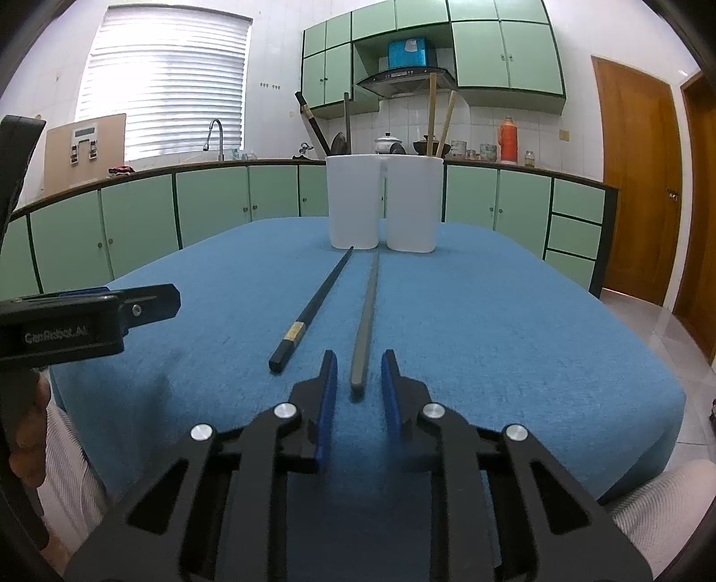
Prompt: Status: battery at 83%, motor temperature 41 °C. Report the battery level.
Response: 83%

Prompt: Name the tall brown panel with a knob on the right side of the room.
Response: A wooden door.

Prompt: Would you say the grey chopstick at (367, 314) or the spot at (278, 130) is farther from the camera?
Response: spot at (278, 130)

Prompt: Is the separation between the white twin holder at (354, 202) and the camera under 0.8 meters? True or false?
Response: true

Prompt: Say the depth of the black chopstick at (313, 309). (in m) Digits only.
Response: 0.189

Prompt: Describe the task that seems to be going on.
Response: Chopsticks are being sorted into holders on a table.

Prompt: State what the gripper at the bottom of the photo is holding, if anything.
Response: Nothing; its jaws are open.

